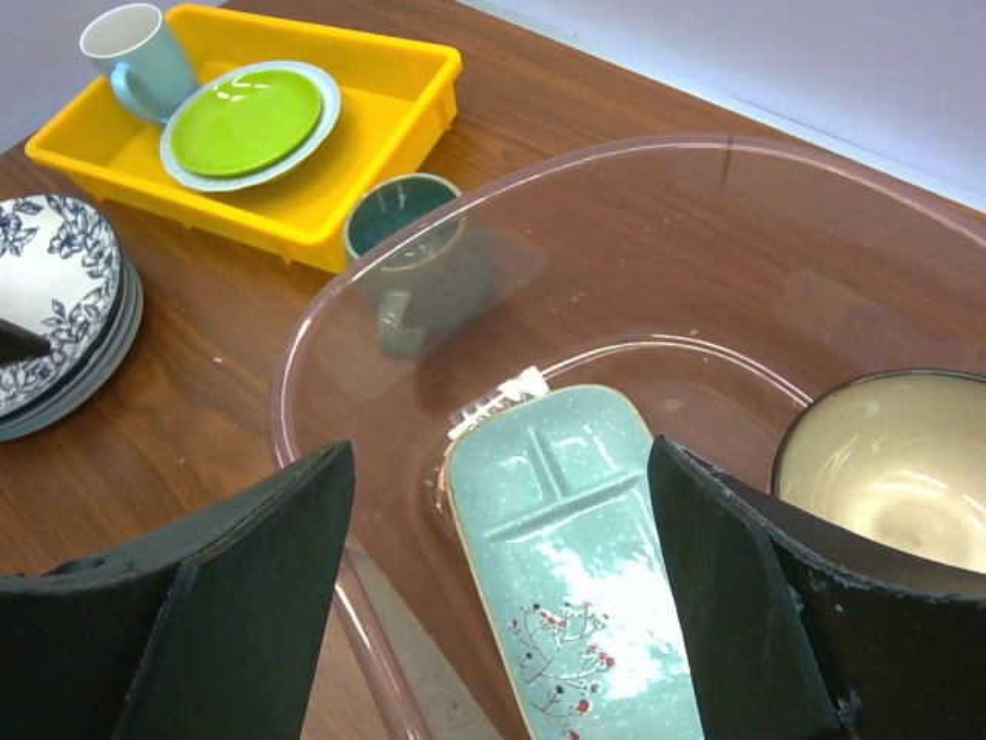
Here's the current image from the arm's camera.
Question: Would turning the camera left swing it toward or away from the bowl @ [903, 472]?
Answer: away from

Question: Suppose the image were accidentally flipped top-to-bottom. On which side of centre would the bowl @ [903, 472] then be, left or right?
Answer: right

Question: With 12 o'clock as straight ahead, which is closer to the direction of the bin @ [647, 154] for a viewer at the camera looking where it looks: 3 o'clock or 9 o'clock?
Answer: 3 o'clock

